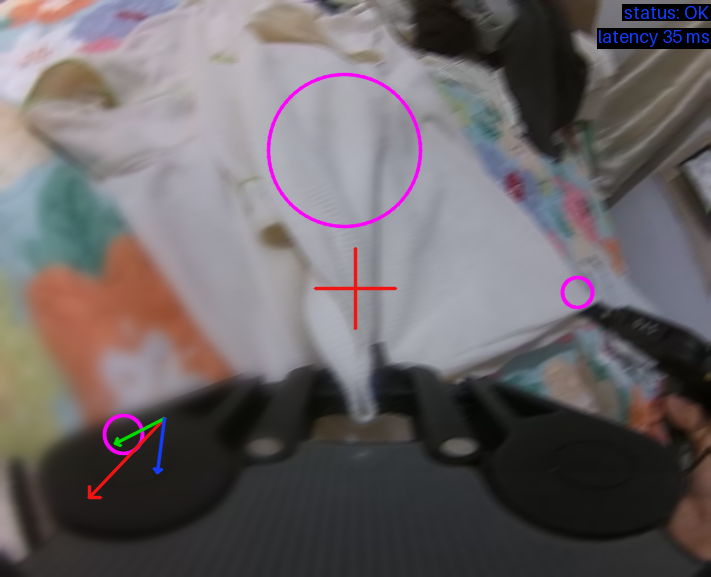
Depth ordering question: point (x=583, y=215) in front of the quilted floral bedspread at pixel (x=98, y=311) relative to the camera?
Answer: no
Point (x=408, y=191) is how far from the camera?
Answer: roughly 9.3 inches
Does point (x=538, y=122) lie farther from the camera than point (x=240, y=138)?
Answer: yes
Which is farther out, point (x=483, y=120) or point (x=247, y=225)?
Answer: point (x=483, y=120)
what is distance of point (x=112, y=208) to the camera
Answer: roughly 5.7 inches
